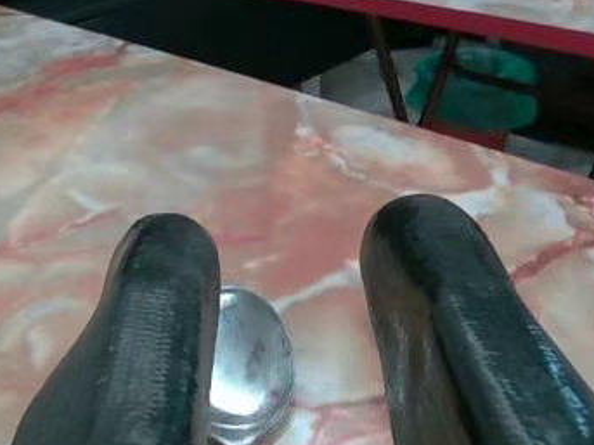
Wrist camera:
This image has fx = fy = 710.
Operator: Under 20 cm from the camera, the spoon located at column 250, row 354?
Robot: Nope
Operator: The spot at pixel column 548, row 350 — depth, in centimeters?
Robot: Around 6.9 cm.
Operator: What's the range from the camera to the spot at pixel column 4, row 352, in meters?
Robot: I'd say 0.260 m.
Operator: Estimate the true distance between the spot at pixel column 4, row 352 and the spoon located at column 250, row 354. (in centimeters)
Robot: Somewhere around 9.9 cm.
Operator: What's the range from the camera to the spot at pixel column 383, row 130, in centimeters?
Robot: Around 41.4 cm.
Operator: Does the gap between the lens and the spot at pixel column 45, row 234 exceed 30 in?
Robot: Nope
